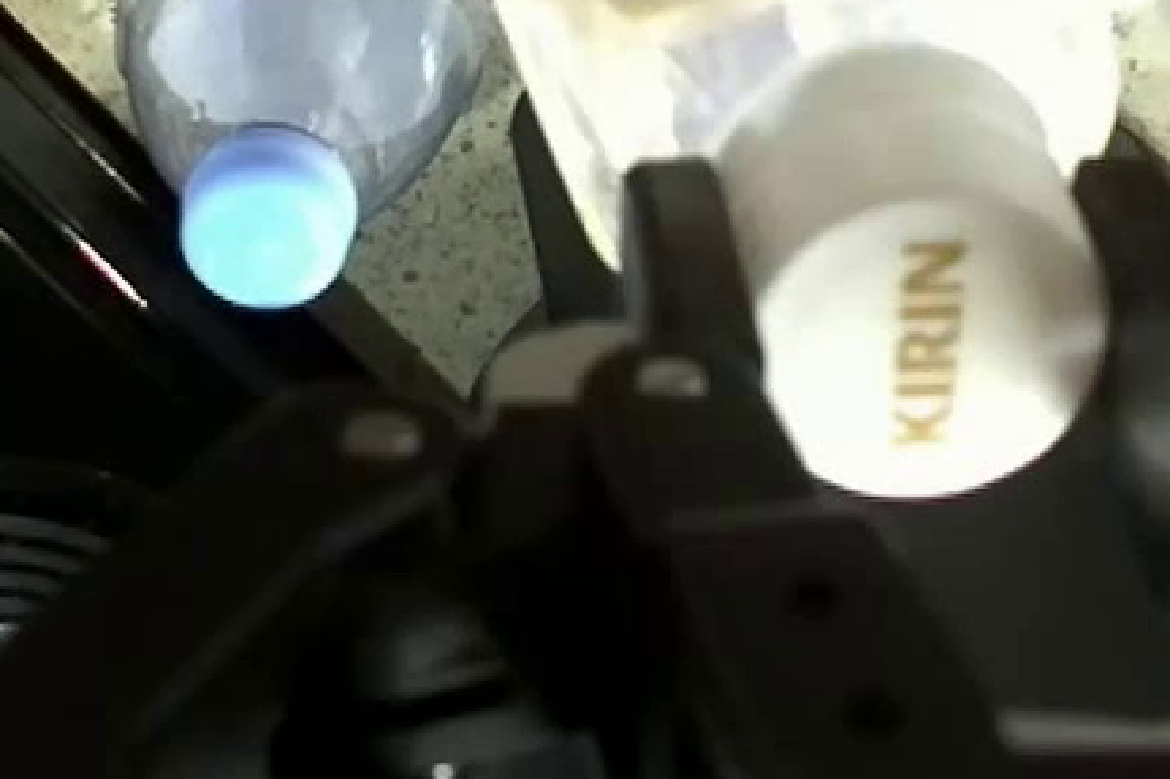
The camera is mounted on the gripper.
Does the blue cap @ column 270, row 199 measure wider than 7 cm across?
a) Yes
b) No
b
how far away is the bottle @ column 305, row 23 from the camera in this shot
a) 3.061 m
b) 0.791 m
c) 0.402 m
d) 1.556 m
c
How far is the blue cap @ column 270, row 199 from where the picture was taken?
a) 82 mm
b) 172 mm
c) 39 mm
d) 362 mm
d
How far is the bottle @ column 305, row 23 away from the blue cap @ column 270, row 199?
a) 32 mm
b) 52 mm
b
